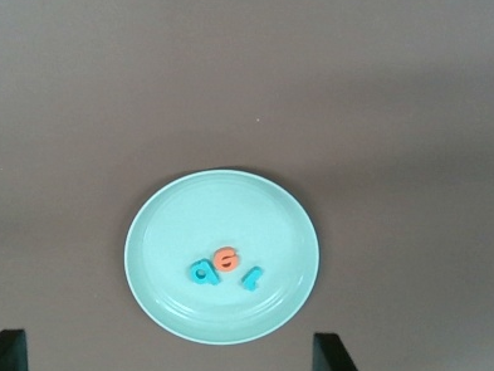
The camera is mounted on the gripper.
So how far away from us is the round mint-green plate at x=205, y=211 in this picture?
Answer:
50.4 cm.
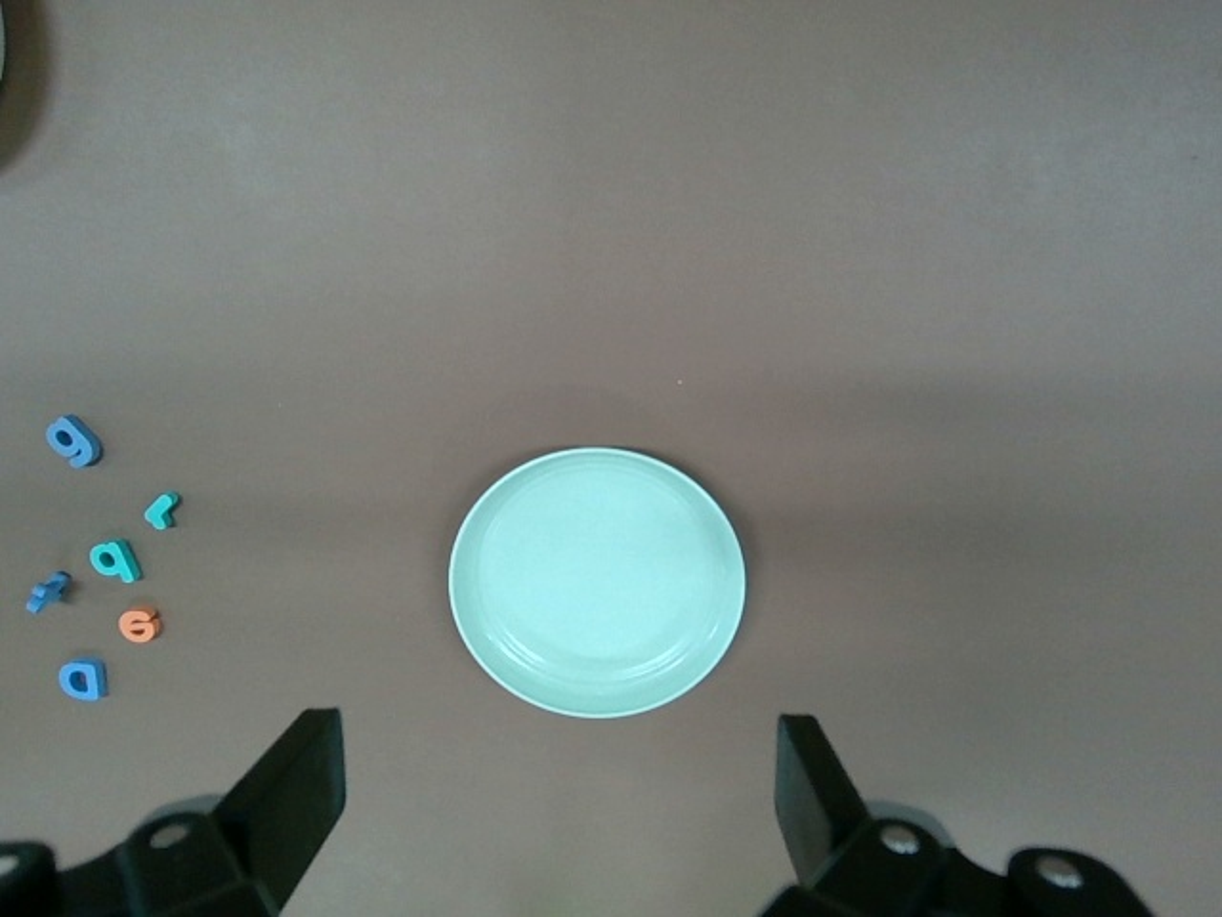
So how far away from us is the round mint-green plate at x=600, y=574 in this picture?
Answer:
51.5 cm.
